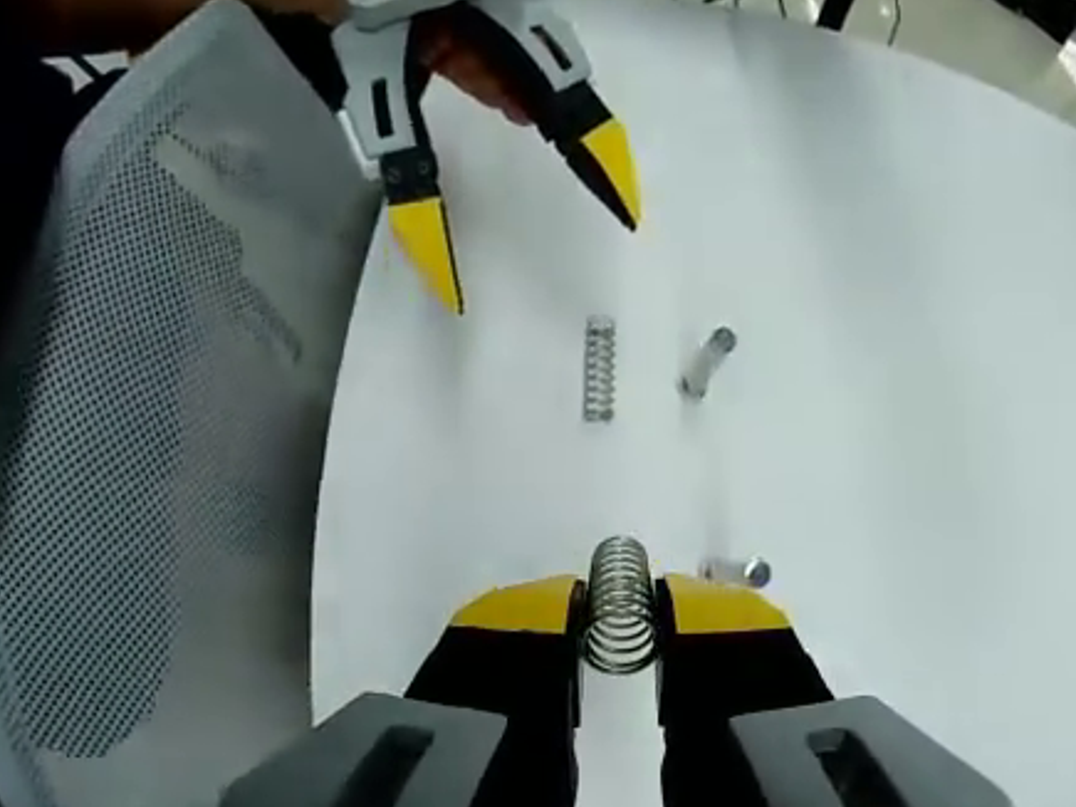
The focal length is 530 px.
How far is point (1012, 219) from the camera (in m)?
0.367
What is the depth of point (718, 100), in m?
0.374
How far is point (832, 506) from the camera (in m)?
0.250
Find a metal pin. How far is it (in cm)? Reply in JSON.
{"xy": [693, 379], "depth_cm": 25.3}
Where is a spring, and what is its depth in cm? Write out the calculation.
Location: (599, 330)
Edges: (599, 315), (599, 422)
Apparent size = 422 − 315 = 107 px
Real size ≈ 5.8 cm
Distance = focal length × real size ÷ apparent size = 530 × 5.8 ÷ 107 = 28.7 cm
